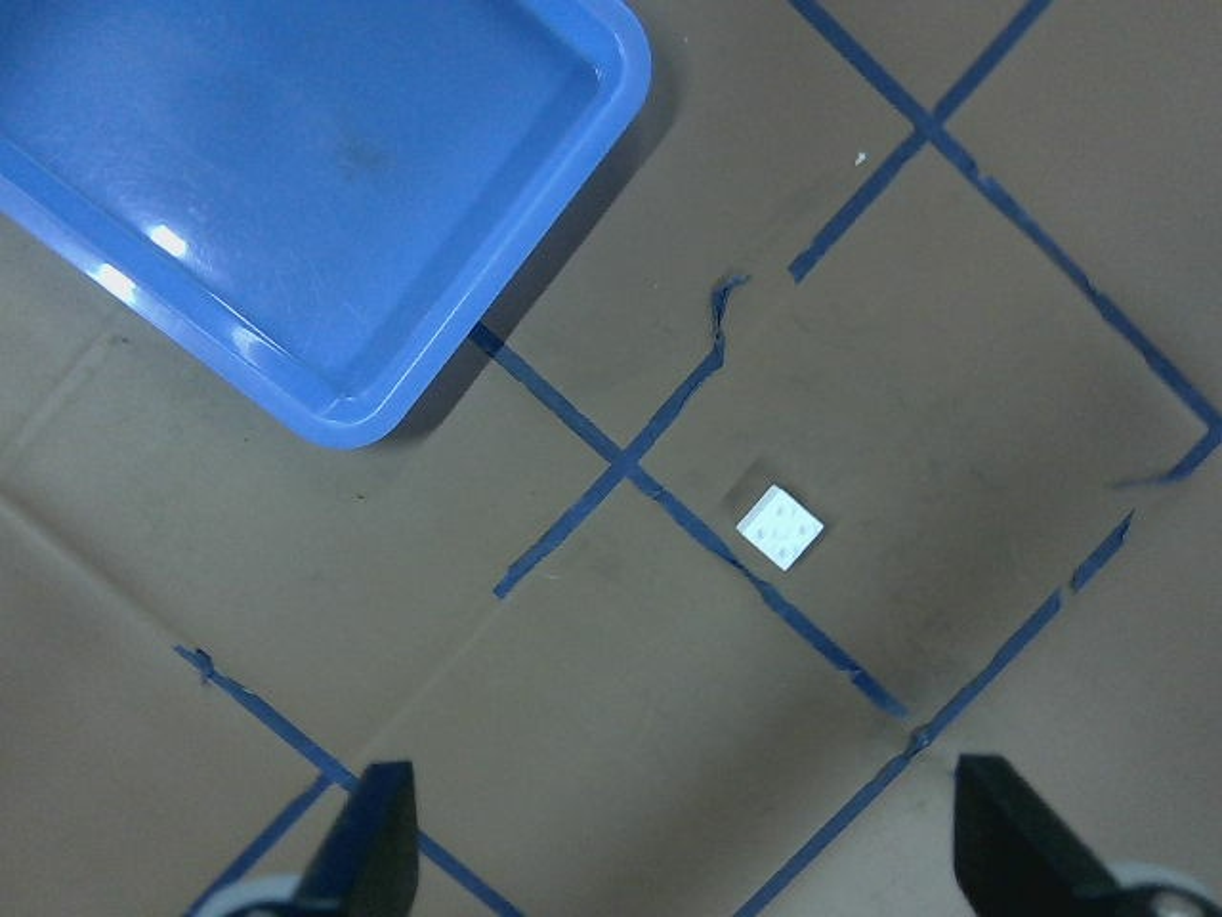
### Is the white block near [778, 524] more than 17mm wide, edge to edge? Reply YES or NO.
YES

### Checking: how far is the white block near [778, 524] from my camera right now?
18.7in

